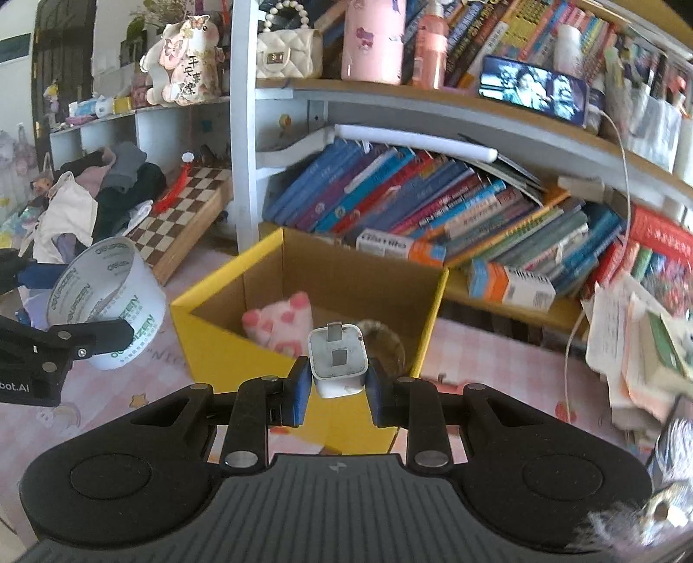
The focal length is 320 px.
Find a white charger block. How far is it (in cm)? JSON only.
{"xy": [338, 354], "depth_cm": 12.8}
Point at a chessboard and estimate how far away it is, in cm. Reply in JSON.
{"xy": [164, 237], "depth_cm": 51.2}
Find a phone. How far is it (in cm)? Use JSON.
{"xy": [554, 94], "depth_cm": 28.9}
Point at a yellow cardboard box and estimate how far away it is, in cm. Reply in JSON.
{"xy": [350, 286], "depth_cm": 44.7}
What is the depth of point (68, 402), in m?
0.288
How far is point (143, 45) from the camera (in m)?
0.746
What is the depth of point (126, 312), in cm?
15.5
